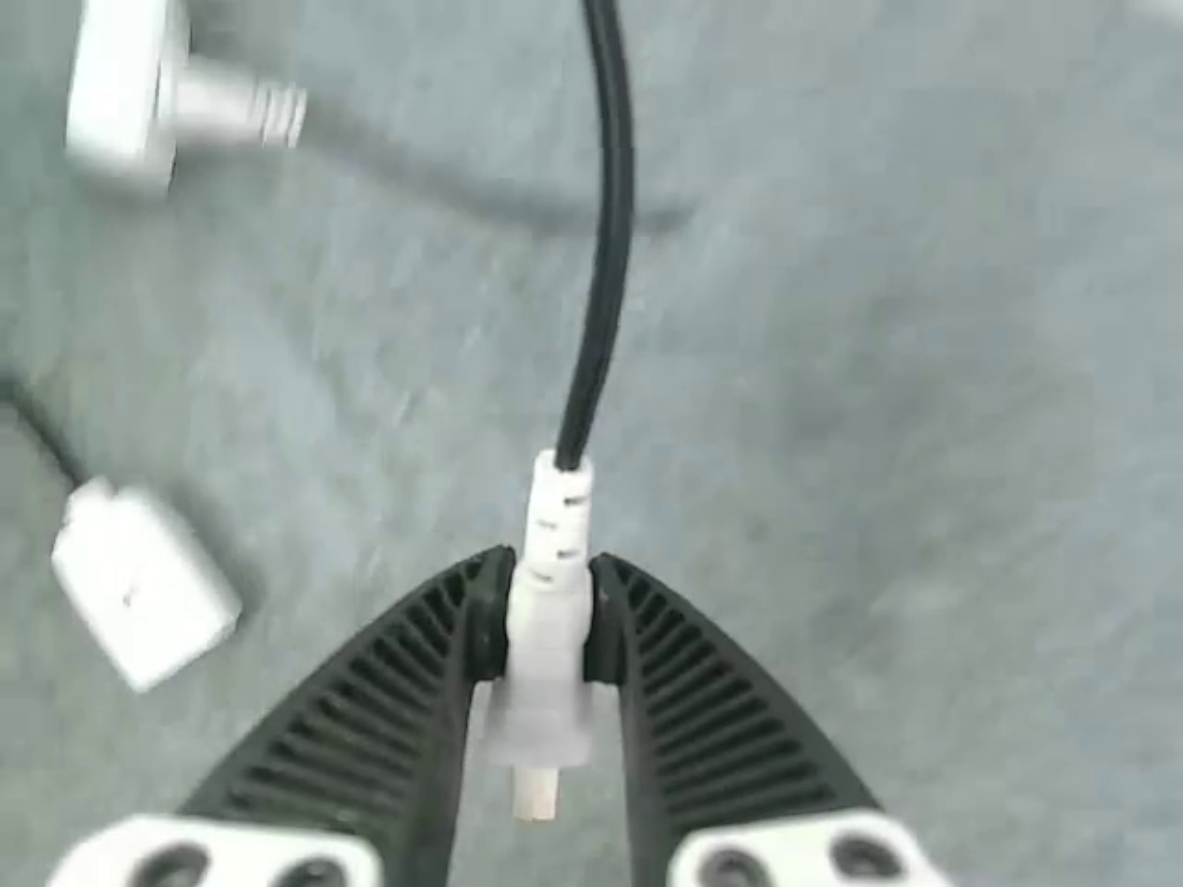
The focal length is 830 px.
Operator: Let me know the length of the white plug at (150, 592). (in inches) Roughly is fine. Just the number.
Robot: 2
